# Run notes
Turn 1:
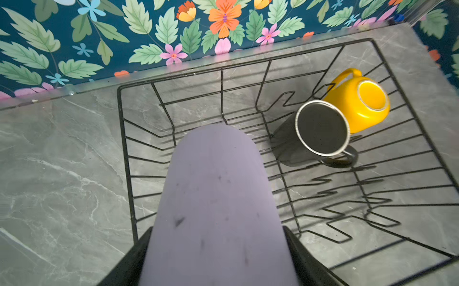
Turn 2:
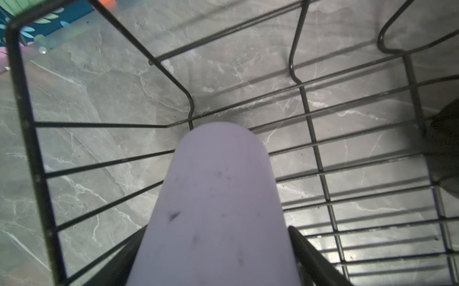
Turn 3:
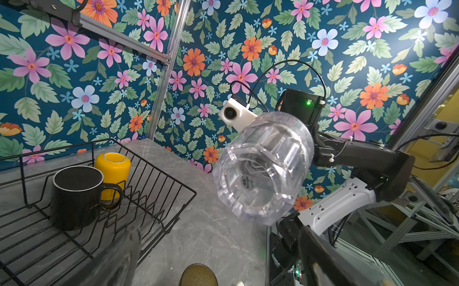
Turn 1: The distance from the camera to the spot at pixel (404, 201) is 334 millimetres.
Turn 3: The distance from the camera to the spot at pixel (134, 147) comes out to 743 millimetres.
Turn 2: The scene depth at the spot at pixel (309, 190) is 163 millimetres.
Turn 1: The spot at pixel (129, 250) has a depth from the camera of 79 millimetres.
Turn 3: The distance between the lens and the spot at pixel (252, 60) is 706 millimetres.
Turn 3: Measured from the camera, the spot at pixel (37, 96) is 430 millimetres away.
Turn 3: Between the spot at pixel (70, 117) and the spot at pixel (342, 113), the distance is 988 millimetres.
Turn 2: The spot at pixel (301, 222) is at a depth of 165 millimetres.
